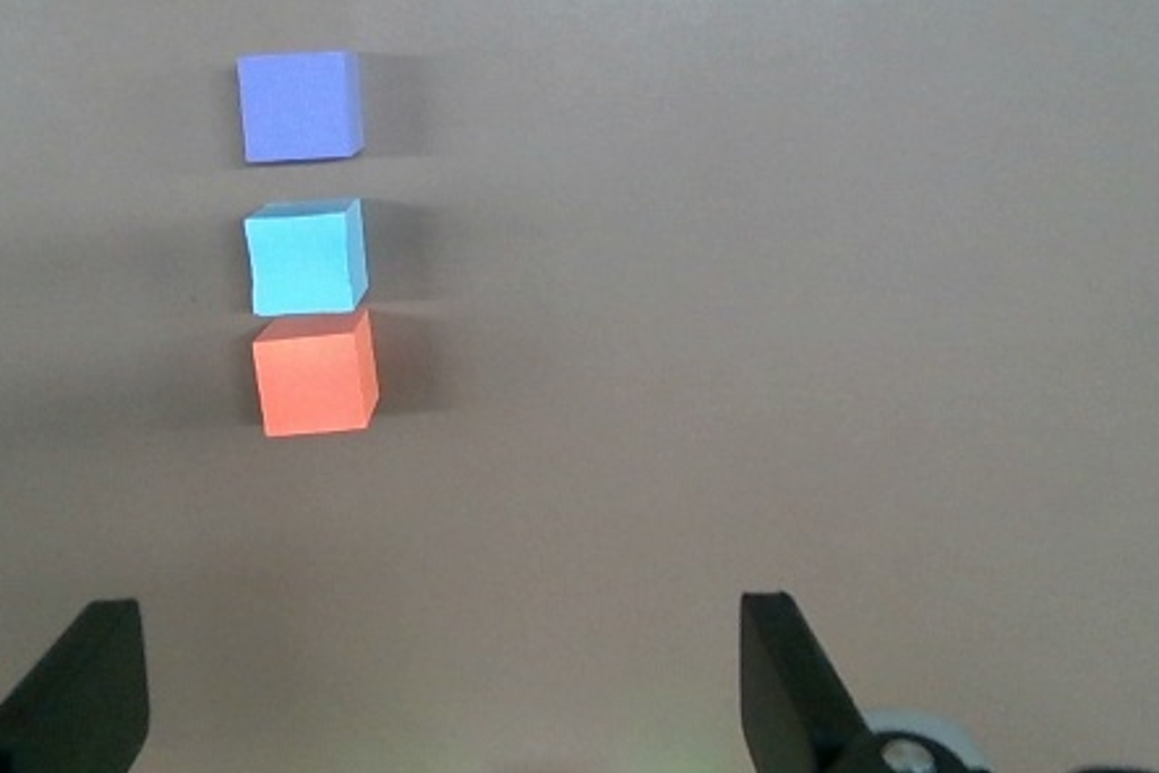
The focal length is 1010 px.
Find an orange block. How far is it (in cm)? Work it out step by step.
Position in the image: (314, 359)
Endpoints: (256, 380), (373, 367)
Span in the image = √((373 − 256)² + (380 − 367)²) = 118 px
True span ≈ 7.0 cm
Distance from the camera = focal length × true span / span in the image = 1010 × 7.0 / 118 = 59.9 cm
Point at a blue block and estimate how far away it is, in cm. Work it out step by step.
Position in the image: (304, 110)
Endpoints: (241, 111), (360, 102)
Span in the image = √((360 − 241)² + (111 − 102)²) = 119 px
True span ≈ 6.9 cm
Distance from the camera = focal length × true span / span in the image = 1010 × 6.9 / 119 = 58.6 cm
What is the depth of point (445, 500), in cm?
69.0
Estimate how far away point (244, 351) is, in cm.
67.1
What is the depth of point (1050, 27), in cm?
62.3
